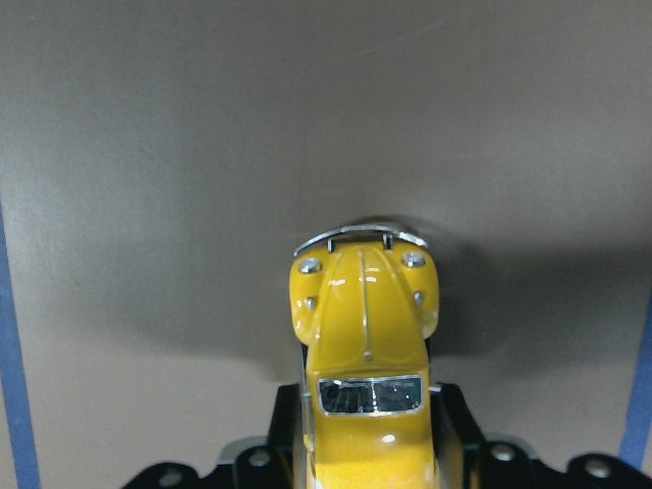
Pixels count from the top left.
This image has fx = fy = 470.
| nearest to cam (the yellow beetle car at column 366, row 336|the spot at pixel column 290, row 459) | spot at pixel column 290, row 459 |
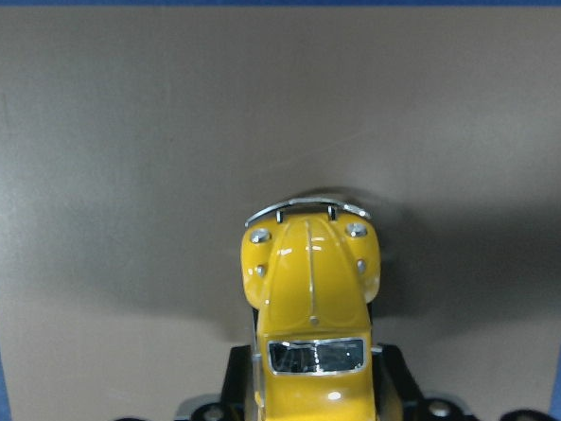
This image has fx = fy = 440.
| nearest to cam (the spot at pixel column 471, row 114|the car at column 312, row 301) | car at column 312, row 301 |
